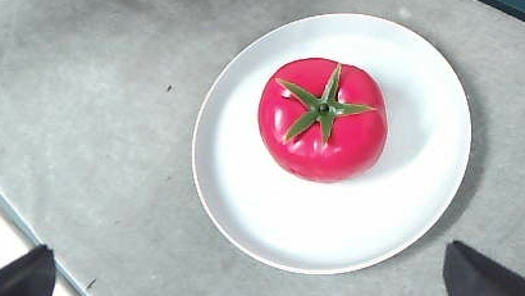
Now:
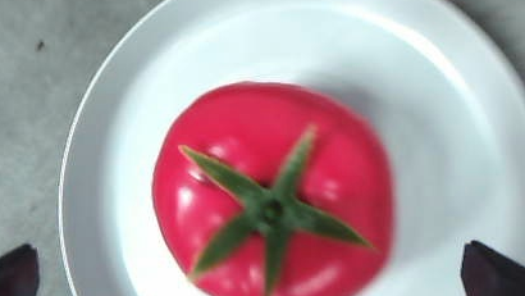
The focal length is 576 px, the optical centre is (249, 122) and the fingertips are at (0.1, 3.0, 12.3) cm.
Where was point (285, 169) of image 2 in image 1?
[328, 87]
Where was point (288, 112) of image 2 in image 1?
[327, 64]
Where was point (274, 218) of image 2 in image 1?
[325, 112]
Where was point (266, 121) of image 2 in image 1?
[318, 67]
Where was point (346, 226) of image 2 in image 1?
[360, 108]
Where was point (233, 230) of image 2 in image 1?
[305, 120]
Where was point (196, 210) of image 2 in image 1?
[284, 117]
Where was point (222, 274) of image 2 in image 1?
[299, 146]
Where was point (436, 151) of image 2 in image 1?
[409, 106]
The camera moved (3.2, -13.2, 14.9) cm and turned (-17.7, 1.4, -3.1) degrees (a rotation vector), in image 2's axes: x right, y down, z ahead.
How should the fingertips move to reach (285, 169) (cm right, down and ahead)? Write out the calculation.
Match in image 1: (328, 87)
Lens distortion: small
With the camera's turn undone = (328, 87) rotated by (17.7, -1.4, 3.1) degrees = (325, -96)
Shift in y = -96 − 169 = -265 px
Pixels from centre = -96 − 122 = -218 px
Depth = (focal length × move down − pixels from centre × move ahead) / shift = (576 × (-13.2) − (-218) × 14.9) / (-265) = (-7603.2 − (-3248.2)) / (-265) = -4355 / (-265) = 16.4 cm
Right of the camera = (x − centre x) × depth / focal length = (285 − 249) × 16.4 / 576 = 1.0 cm
Down from the camera = (y − centre y) × depth / focal length = (169 − 122) × 16.4 / 576 = 1.3 cm
Offset = (right, down, depth) − fingertips = (1.0, 1.3, 16.4) − (0.1, 3.0, 12.3) = (0.9, -1.7, 4.1) cm
Between the fingers? no
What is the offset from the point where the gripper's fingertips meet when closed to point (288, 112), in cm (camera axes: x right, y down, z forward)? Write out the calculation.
Match in image 1: (327, 64)
Lens distortion: small
With the camera's turn undone = (327, 64) rotated by (17.7, -1.4, 3.1) degrees = (327, -123)
Shift in y = -123 − 112 = -235 px
Pixels from centre = -123 − 122 = -245 px
Depth = (focal length × move down − pixels from centre × move ahead) / shift = (576 × (-13.2) − (-245) × 14.9) / (-235) = (-7603.2 − (-3650.5)) / (-235) = -3952.7 / (-235) = 16.8 cm
Right of the camera = (x − centre x) × depth / focal length = (288 − 249) × 16.8 / 576 = 1.1 cm
Down from the camera = (y − centre y) × depth / focal length = (112 − 122) × 16.8 / 576 = -0.3 cm
Offset = (right, down, depth) − fingertips = (1.1, -0.3, 16.8) − (0.1, 3.0, 12.3) = (1.0, -3.3, 4.5) cm
Between the fingers? no
